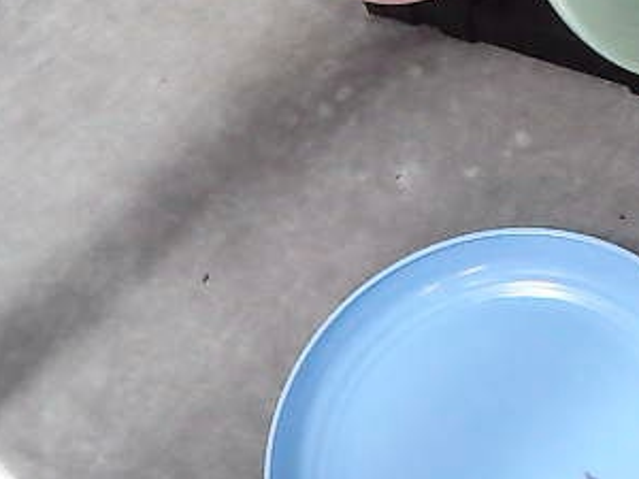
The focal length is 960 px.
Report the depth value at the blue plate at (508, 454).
It's roughly 396 mm from the lens.
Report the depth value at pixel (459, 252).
It's roughly 443 mm from the lens.
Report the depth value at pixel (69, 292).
It's roughly 586 mm from the lens.
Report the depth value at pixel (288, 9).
It's roughly 639 mm from the lens.
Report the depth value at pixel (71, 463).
It's roughly 512 mm from the lens.
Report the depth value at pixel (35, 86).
It's roughly 726 mm from the lens.
